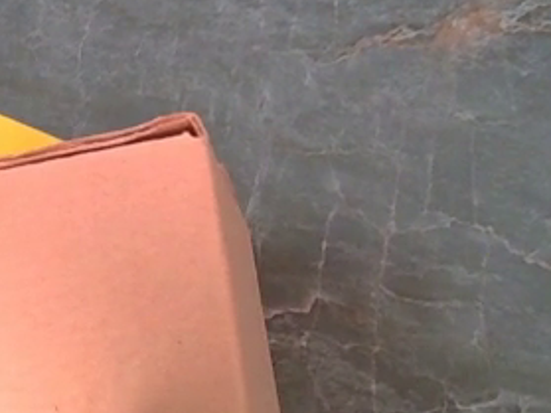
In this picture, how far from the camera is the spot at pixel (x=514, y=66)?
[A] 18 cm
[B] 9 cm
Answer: A
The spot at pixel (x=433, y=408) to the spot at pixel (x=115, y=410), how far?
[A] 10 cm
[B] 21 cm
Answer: A
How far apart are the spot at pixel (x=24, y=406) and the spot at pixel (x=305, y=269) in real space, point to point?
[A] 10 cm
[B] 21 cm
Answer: A
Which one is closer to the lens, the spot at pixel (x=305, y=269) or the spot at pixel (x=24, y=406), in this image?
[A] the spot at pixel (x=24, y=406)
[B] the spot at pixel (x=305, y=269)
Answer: A
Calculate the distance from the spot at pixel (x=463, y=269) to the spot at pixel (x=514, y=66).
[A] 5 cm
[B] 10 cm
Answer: A
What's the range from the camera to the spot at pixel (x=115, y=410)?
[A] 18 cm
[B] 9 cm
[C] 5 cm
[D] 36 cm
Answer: B
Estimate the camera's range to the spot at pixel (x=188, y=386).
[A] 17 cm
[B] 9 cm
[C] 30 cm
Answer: B
